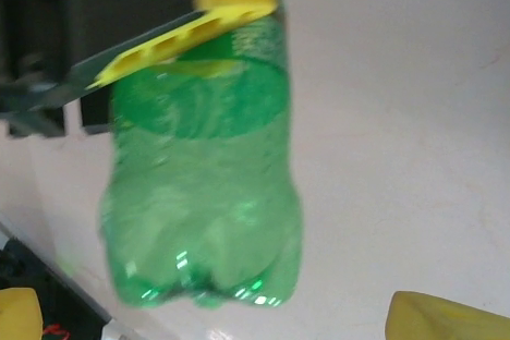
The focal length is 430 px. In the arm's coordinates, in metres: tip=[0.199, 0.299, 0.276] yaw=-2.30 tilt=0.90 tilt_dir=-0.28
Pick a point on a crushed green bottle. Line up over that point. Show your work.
Crushed green bottle: pixel (202, 215)
Where the gripper would land: (270, 308)
Gap right in the picture ≈ -0.015 m
Gap up in the picture ≈ 0.026 m
Picture right, in the arm's axes = (cos(yaw), sin(yaw)) = (cos(-2.30), sin(-2.30)) = (-0.666, -0.746)
Picture up, in the arm's axes = (-sin(yaw), cos(yaw)) = (0.746, -0.666)
Move = gap right × picture right + gap up × picture up = -0.015 × (-0.666, -0.746) + 0.026 × (0.746, -0.666) = (0.029, -0.006) m
New position = tip + move = (0.199, 0.299) + (0.029, -0.006) = (0.228, 0.293) m
Length of the move = √(0.029² + (-0.006)²) = 0.030 m
Already lined up (within 0.02 m)? 0.030 ≥ 0.02, so no
